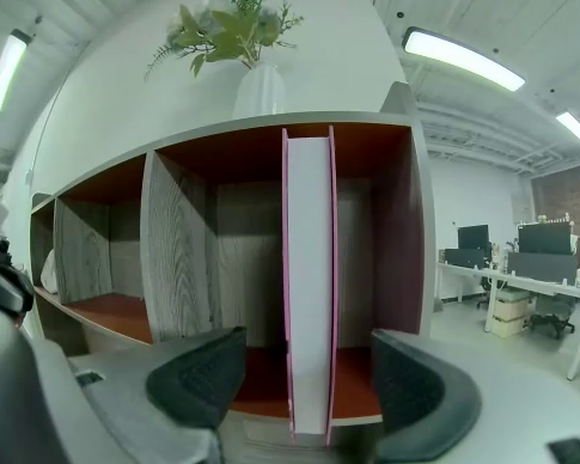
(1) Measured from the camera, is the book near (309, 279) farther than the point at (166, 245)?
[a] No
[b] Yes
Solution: [a]
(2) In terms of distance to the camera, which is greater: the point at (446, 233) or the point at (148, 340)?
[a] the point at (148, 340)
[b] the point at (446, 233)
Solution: [b]
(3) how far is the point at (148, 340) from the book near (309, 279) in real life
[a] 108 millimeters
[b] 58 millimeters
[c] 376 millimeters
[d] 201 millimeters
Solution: [d]
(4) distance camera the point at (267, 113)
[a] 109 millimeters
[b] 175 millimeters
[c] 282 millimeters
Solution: [b]
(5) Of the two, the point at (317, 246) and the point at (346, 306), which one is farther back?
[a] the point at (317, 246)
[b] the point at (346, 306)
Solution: [b]
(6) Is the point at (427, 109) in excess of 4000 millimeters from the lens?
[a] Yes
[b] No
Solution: [b]
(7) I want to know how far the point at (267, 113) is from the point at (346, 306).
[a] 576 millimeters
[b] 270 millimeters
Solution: [b]
